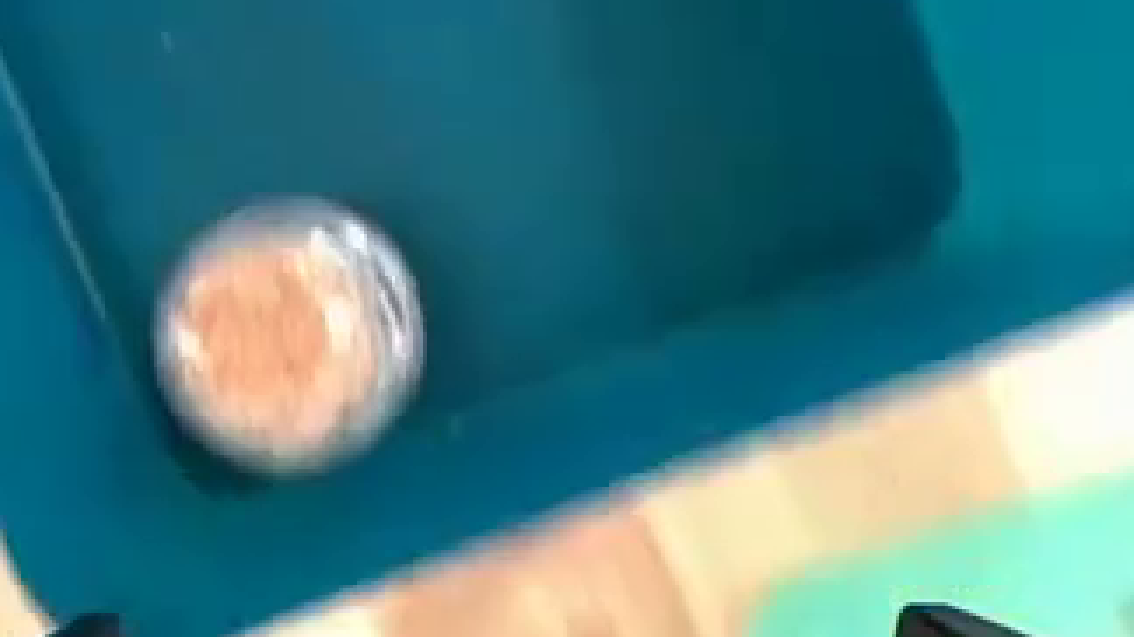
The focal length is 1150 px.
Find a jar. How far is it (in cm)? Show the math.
Position in the image: (292, 330)
Edge pixels: (155, 336), (421, 336)
Apparent span = 421 - 155 = 266 px
True span: about 3.9 cm
Distance = focal length * true span / apparent span = 1150 * 3.9 / 266 = 16.9 cm
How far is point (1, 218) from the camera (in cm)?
19.3
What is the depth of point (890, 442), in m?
0.228
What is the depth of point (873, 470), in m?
0.229
